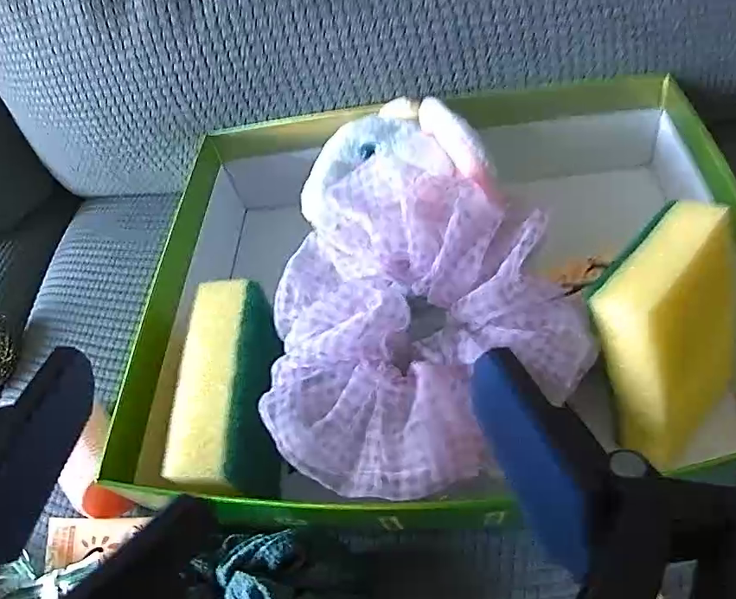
(1) Which is closest to the camera between the point at (656,235) and the point at (535,146)?
Solution: The point at (656,235).
(2) is the point at (8,31) behind the point at (412,505) depth-wise
Write 1 for yes and 0 for no.
Solution: 1
(3) I want the one farther from the camera, the point at (521,352) or the point at (250,397).
Solution: The point at (250,397).
(4) What is the depth value of the point at (287,297)?
Solution: 19.8 cm.
(5) How far off is the point at (656,235) from the point at (412,505)?
Solution: 12.3 cm.
